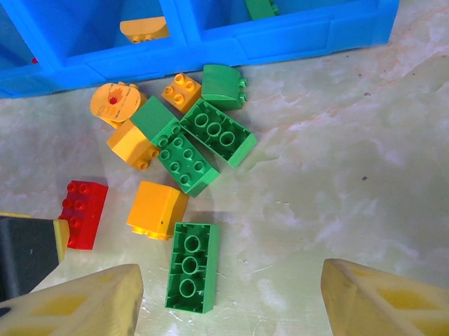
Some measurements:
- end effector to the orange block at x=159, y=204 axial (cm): 12
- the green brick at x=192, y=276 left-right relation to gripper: left
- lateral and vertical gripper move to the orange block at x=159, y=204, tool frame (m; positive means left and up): 0.06, -0.05
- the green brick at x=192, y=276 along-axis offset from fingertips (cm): 8
